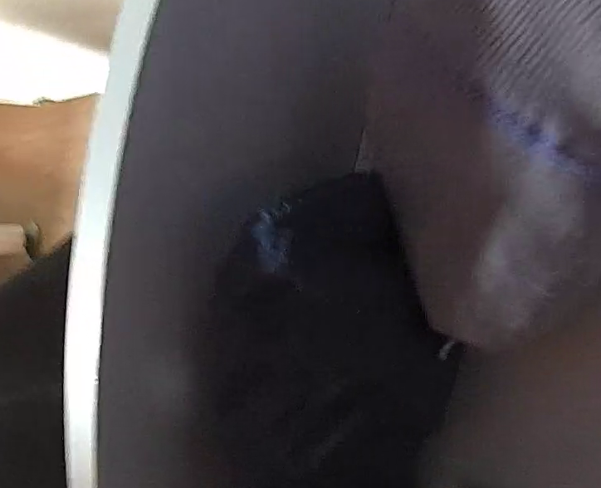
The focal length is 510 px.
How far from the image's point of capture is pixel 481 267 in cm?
9.5

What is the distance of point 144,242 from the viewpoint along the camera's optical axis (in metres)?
0.104

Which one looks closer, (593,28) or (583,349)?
(593,28)

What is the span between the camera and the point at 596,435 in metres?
0.101

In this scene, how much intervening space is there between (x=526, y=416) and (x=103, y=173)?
0.373ft

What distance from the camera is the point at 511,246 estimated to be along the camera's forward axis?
0.091m

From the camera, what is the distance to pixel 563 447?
0.106 m

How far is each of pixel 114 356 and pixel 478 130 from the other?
0.088 metres

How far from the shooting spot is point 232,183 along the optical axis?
0.116 meters

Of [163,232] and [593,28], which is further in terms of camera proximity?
[163,232]

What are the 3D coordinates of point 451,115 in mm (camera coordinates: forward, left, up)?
(100, -30, 27)

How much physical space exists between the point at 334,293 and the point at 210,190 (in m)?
0.037

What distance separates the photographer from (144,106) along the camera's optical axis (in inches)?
3.84

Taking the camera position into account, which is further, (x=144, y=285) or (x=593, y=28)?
(x=144, y=285)

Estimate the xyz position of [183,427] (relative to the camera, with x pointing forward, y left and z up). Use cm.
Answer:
(11.8, 3.0, -4.4)

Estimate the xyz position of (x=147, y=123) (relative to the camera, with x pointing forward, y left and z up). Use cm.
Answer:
(9.9, 3.1, 2.5)

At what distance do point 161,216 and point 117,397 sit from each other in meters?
0.041

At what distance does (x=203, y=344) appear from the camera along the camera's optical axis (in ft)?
0.389

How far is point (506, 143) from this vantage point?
9.0 cm

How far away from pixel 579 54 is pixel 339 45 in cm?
6.6

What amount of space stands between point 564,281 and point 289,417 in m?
0.063
